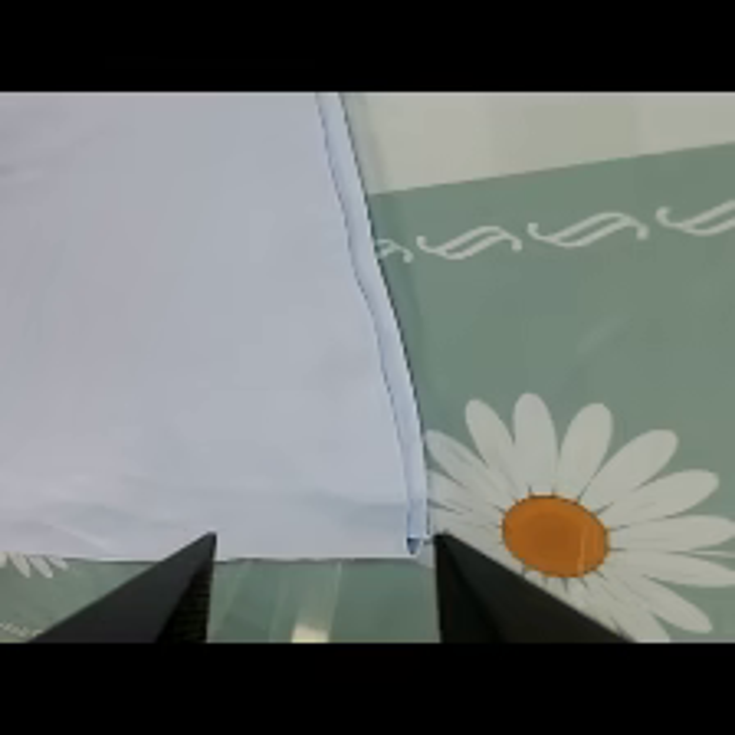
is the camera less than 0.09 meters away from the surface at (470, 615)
No
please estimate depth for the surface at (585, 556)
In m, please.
I'd say 0.285 meters.
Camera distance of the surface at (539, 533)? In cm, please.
Somewhere near 28.8 centimeters.
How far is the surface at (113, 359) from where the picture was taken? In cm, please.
Depth: 33.5 centimeters.
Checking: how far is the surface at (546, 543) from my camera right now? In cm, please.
28.9 centimeters.
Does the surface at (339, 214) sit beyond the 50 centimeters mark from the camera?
No
